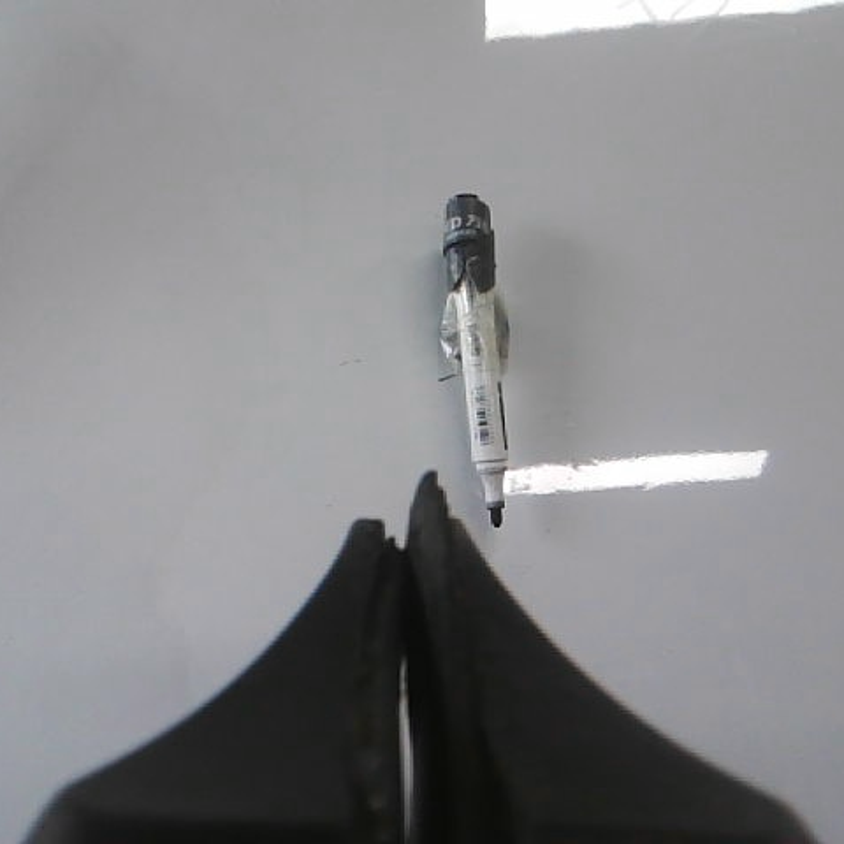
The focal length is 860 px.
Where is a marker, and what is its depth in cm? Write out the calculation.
Pixel: (477, 363)
Edges: (474, 194), (474, 465)
Size in the image = 465 - 194 = 271 px
True size ≈ 11.2 cm
Distance = focal length × true size / size in the image = 860 × 11.2 / 271 = 35.5 cm
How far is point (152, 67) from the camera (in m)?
0.405
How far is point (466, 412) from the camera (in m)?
0.372
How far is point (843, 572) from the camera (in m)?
0.353
